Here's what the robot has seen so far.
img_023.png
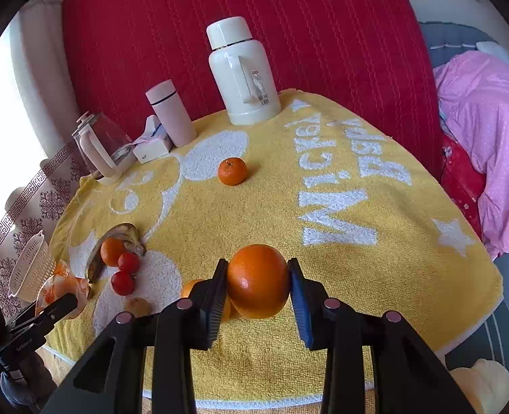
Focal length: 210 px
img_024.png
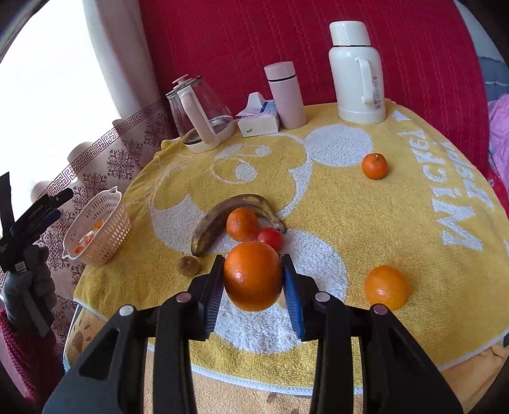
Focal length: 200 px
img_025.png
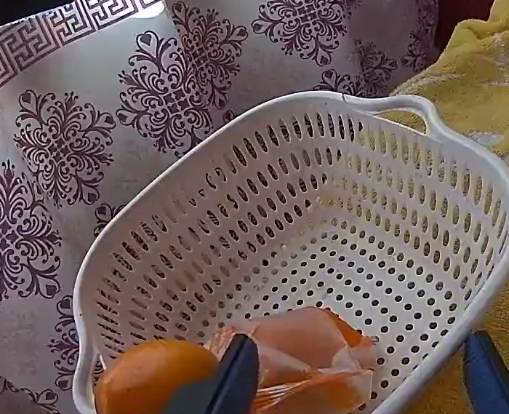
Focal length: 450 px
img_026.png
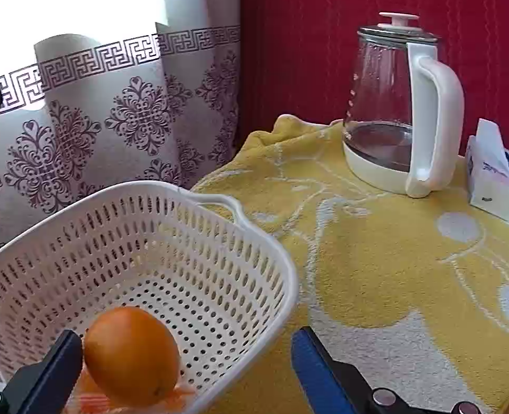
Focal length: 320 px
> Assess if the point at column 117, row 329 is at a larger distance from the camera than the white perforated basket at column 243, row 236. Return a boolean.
False
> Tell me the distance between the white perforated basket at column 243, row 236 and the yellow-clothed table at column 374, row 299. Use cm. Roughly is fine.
12
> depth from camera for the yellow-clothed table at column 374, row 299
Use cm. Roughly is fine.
24
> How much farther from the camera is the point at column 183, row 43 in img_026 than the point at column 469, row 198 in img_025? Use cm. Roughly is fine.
45
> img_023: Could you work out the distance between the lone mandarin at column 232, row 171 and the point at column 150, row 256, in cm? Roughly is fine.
15
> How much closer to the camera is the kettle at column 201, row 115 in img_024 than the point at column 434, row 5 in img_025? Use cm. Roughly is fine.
39
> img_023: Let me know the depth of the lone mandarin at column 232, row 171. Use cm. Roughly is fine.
27
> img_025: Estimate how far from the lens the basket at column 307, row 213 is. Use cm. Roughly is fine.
26
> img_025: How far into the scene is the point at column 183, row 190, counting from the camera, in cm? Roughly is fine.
24
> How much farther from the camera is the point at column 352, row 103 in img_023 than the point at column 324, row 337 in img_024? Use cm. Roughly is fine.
65
